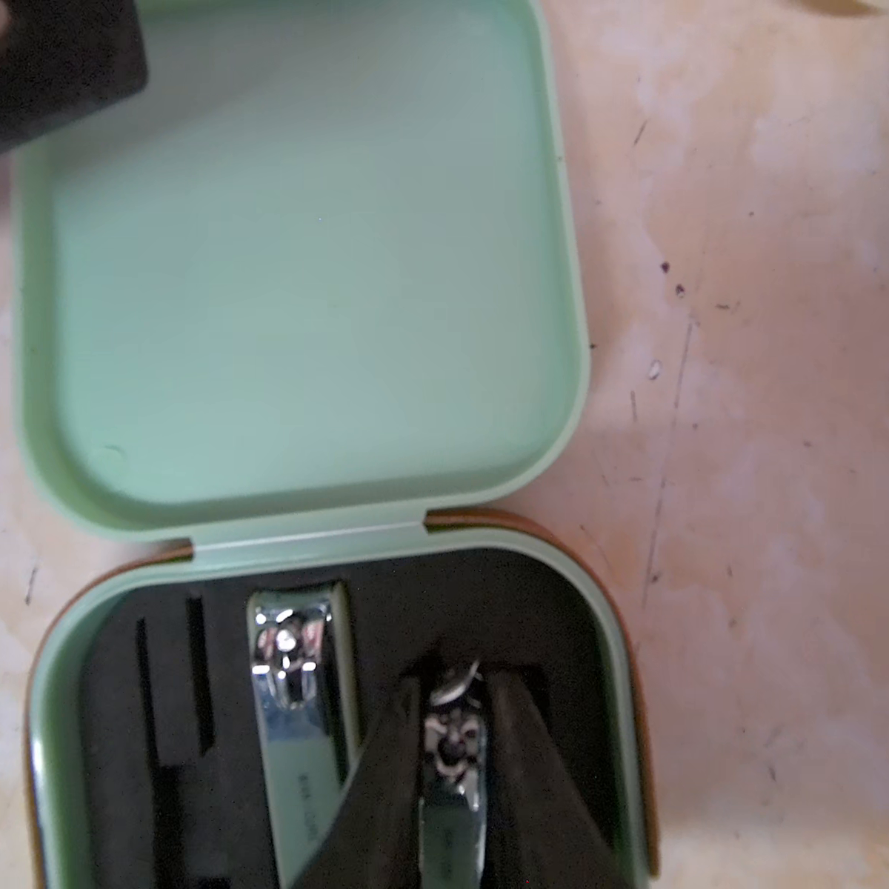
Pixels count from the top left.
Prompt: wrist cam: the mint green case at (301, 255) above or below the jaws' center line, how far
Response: up: 7.3 centimeters

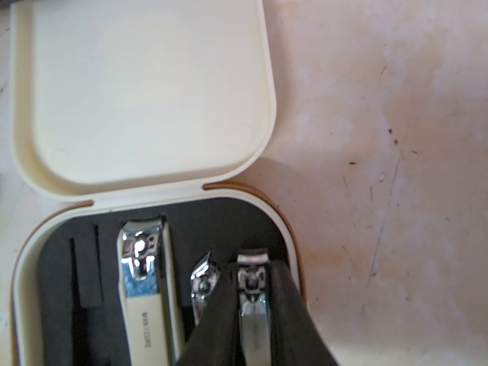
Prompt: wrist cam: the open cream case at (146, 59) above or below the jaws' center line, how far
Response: up: 7.2 centimeters

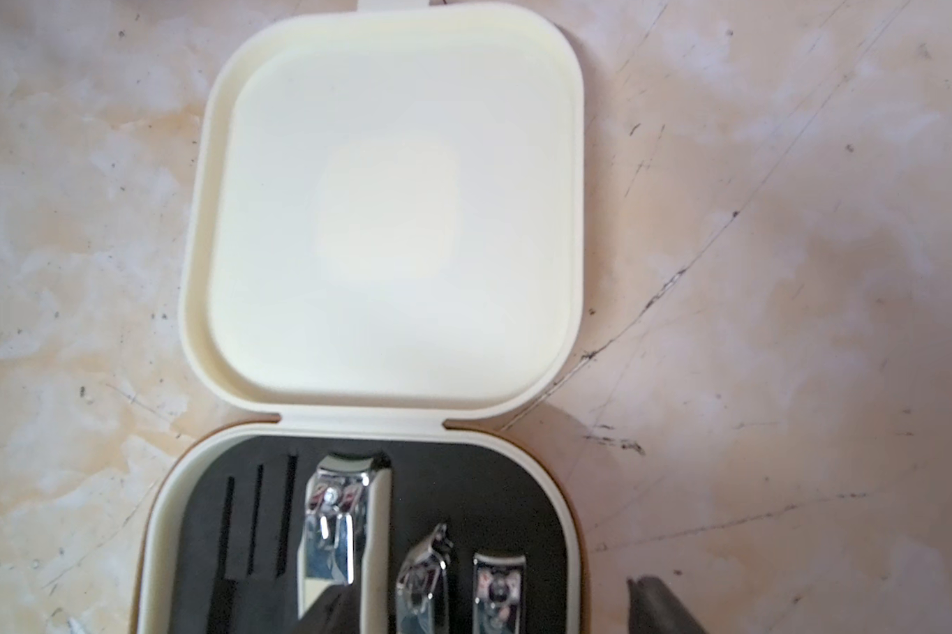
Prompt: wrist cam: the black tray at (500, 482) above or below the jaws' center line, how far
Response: up: 1.2 centimeters

